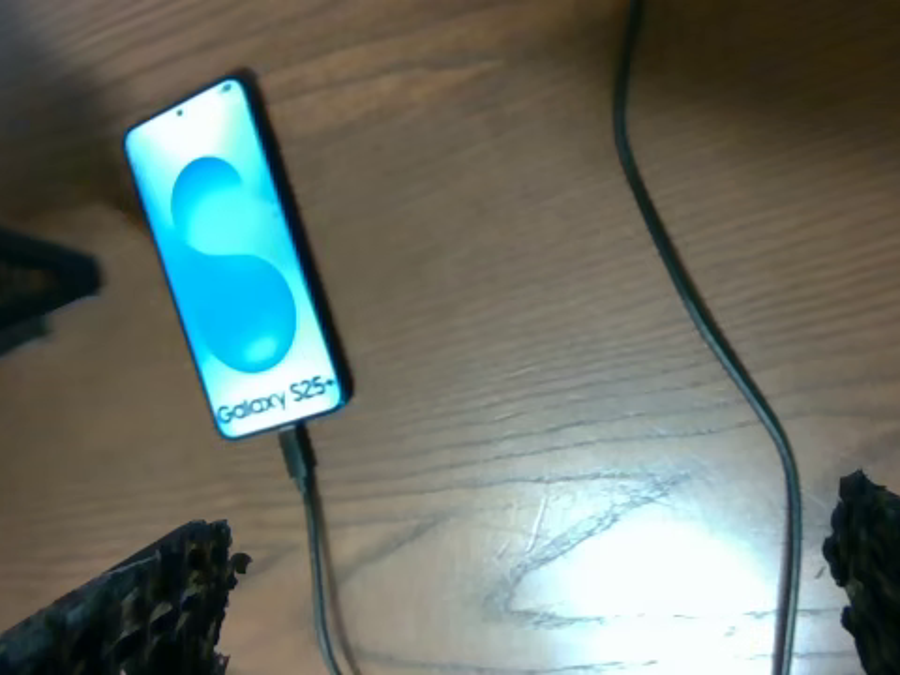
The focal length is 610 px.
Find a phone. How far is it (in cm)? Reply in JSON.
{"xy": [212, 186], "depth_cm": 28.1}
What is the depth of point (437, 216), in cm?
26.4
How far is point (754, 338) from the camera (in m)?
0.24
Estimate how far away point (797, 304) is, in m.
0.23
